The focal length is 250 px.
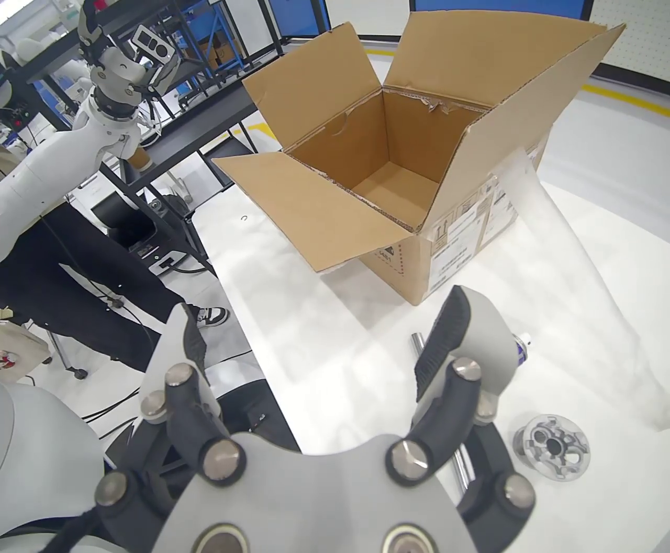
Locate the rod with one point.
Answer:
(419, 342)

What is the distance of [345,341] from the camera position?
393mm

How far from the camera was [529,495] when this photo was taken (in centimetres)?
6.2

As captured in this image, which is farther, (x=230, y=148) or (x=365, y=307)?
(x=230, y=148)

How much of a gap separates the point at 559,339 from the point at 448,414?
0.358 metres

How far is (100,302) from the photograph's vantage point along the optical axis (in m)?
0.750

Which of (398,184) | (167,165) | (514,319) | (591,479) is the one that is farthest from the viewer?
(167,165)

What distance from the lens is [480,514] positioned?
2.37 inches

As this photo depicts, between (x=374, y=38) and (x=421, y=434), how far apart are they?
3413mm

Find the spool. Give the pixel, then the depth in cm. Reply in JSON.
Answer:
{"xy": [553, 448], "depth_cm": 22.1}

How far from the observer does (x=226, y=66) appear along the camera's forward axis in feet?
9.001

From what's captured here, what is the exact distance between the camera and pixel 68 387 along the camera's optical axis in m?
1.458

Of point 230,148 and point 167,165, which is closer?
point 167,165

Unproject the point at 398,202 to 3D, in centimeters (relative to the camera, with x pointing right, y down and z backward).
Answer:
(13.7, -14.4, -49.8)

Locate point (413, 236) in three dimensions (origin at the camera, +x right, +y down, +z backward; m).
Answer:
(0.086, -0.040, -0.259)

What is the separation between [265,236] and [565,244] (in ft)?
1.682

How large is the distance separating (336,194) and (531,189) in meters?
0.216

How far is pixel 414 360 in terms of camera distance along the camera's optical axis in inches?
13.77

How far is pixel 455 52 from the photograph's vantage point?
1.159 ft
